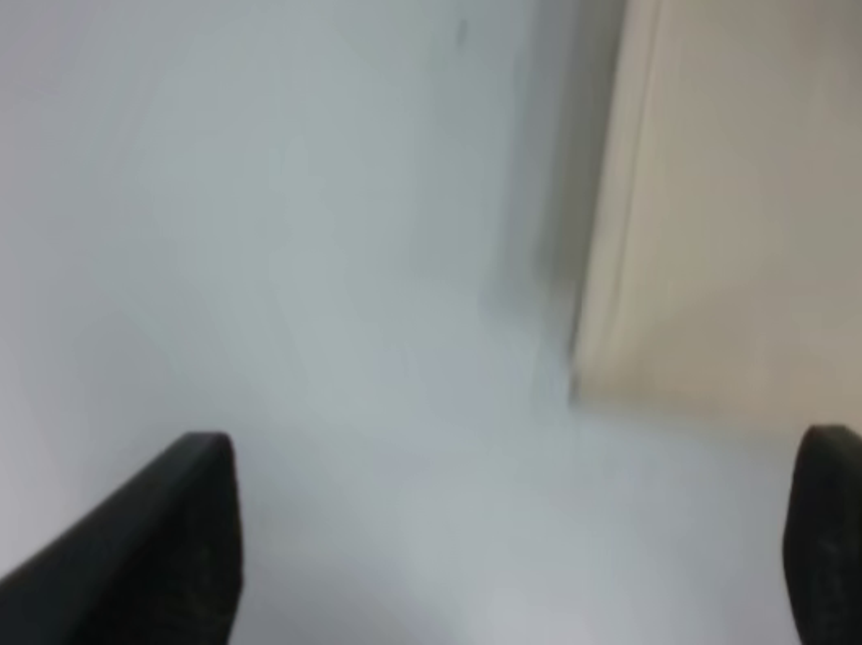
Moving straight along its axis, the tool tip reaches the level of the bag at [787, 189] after 20.3 centimeters.
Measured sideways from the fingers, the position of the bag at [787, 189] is 9.6 centimeters right.
